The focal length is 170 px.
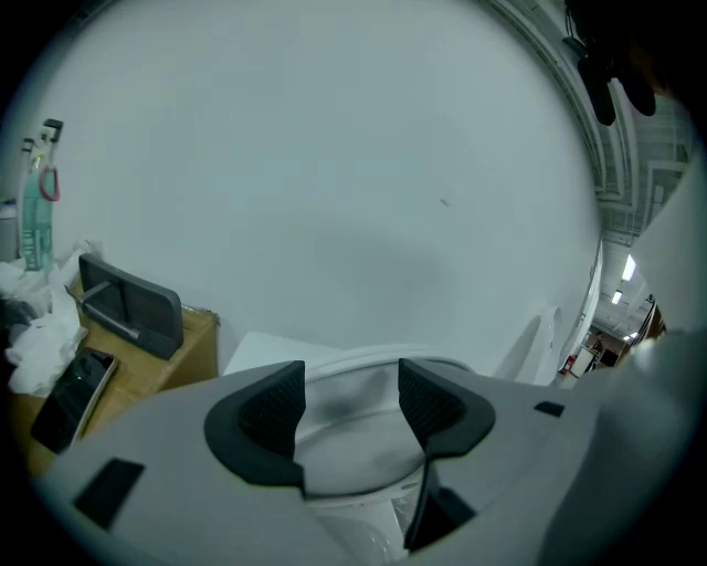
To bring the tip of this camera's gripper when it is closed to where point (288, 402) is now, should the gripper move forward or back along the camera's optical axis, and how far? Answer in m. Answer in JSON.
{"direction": "back", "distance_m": 0.040}

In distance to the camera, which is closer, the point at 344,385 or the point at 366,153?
the point at 344,385

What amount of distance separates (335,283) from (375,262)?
93 mm

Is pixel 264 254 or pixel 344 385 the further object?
pixel 264 254

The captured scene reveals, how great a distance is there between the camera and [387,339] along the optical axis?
399 mm

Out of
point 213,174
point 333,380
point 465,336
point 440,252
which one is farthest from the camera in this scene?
point 465,336

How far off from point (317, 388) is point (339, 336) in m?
0.254

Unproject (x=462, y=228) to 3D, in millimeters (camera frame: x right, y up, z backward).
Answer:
(270, 128, -363)

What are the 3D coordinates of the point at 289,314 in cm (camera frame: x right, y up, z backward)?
(-13.4, -7.3, -33.6)

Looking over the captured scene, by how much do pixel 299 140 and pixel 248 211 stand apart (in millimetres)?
165

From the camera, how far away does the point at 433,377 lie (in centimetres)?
6.3

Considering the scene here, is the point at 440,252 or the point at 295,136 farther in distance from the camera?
the point at 440,252

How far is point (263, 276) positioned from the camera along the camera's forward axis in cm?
30.7

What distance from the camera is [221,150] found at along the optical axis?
0.734 ft

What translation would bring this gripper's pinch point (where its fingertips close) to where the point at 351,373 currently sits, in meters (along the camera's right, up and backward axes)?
(-0.009, -0.020, -0.012)

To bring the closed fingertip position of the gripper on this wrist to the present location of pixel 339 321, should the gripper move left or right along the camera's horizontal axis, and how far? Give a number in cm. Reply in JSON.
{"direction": "left", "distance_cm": 3.8}

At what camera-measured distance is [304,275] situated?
322mm

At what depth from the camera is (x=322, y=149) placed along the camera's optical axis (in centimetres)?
26.4

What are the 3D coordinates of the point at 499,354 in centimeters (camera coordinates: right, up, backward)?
(64.8, -33.0, -56.2)

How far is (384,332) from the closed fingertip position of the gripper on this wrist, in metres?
0.299

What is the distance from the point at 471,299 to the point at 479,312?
0.262 feet

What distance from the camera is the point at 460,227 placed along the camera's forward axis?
36.0cm

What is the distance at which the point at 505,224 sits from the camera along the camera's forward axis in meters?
0.390

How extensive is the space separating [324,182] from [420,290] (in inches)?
12.31

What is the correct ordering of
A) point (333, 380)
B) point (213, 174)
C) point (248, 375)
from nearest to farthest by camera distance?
1. point (248, 375)
2. point (333, 380)
3. point (213, 174)

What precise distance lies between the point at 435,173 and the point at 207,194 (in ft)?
1.575

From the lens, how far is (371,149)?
11.03 inches
